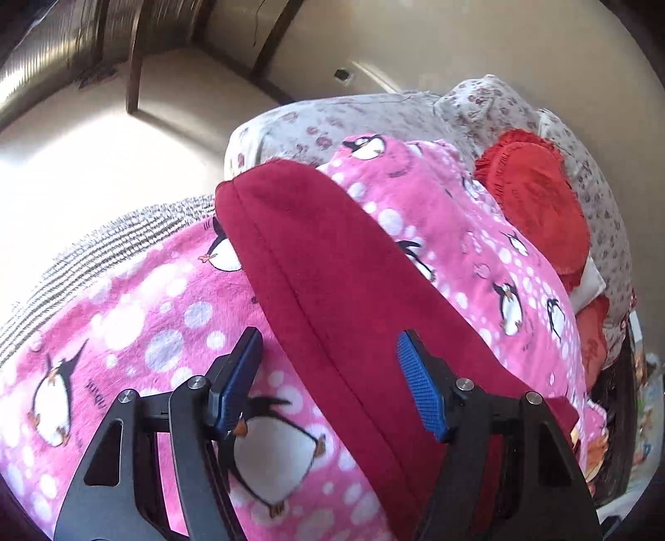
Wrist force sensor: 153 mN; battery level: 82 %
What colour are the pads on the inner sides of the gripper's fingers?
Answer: Blue
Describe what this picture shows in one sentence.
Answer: A two-fingered gripper with blue pads is held over a folded dark red cloth lying on a pink fabric with penguins and dots, with cushions and a floral cover behind.
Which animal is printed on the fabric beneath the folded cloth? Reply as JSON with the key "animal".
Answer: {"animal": "penguin"}
Distance of the blanket near [125, 333] from the lens, in centimetres? Return JSON.
Answer: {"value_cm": 8.4}
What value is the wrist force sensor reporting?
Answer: 153 mN
how far apart the blanket near [125, 333] and point [466, 264]
[centimetres] Return JSON.
Answer: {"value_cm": 22.0}
